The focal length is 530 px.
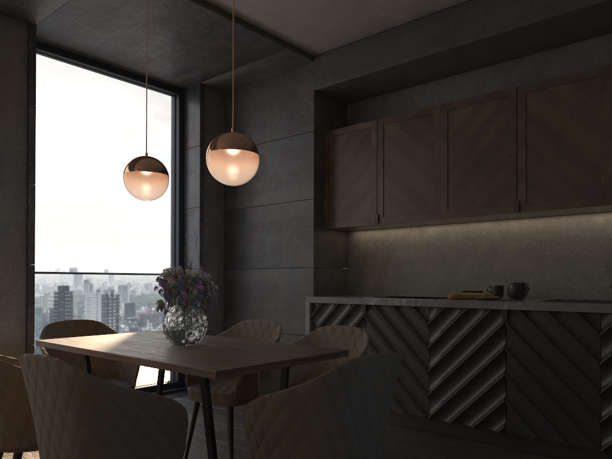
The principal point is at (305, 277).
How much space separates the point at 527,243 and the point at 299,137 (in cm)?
213

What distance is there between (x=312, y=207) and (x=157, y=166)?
2.03m

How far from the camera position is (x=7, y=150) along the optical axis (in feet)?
12.6

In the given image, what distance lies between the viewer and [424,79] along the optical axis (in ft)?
14.3

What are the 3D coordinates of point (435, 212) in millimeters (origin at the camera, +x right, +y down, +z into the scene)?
(981, -496, 4000)

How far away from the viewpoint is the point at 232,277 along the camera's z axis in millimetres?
5300

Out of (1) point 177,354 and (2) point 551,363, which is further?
(2) point 551,363

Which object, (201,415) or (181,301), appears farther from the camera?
(201,415)

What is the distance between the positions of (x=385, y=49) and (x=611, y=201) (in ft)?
6.67

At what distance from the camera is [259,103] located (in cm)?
507

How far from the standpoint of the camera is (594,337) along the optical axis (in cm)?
309

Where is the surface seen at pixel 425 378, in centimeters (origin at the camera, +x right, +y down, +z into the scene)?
(87, 72, 381)

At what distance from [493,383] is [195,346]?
2029mm

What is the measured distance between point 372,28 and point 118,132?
2404 millimetres

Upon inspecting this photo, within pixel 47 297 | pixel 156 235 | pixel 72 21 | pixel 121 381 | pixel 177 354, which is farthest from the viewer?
pixel 156 235

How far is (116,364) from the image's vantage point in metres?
3.35

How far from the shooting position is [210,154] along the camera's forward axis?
2.31m

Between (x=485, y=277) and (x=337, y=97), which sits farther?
(x=337, y=97)

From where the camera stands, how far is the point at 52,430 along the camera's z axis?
1.75 m

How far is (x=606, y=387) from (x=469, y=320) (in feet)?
2.95

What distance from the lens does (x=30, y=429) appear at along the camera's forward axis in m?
2.13

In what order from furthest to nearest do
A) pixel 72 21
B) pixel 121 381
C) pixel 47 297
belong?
pixel 47 297, pixel 72 21, pixel 121 381

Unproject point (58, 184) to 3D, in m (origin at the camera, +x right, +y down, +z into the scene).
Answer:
(-2.06, -0.77, 4.38)
